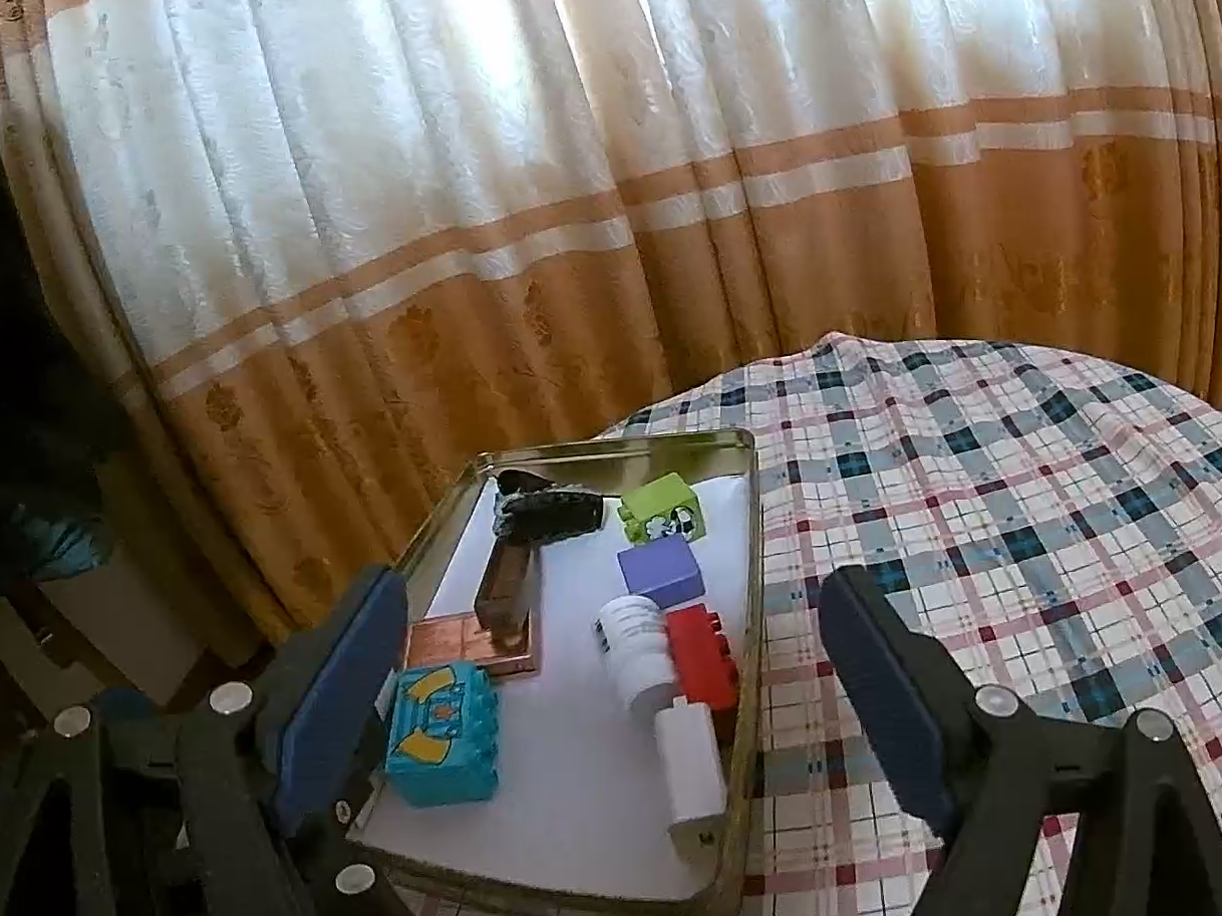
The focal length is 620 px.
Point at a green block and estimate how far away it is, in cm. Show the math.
Pixel: (666, 508)
Opposite edges: (624, 528), (697, 501)
Span in the image = sqrt((697 - 624)**2 + (528 - 501)**2) = 78 px
True span ~ 4.5 cm
Distance from the camera = focal length * true span / span in the image = 620 * 4.5 / 78 = 35.8 cm
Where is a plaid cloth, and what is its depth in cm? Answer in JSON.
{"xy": [1085, 530], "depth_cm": 26.1}
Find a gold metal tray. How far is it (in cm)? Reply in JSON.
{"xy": [611, 467], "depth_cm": 41.4}
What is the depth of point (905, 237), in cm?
57.8
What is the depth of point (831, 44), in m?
0.51
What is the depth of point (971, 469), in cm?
34.2
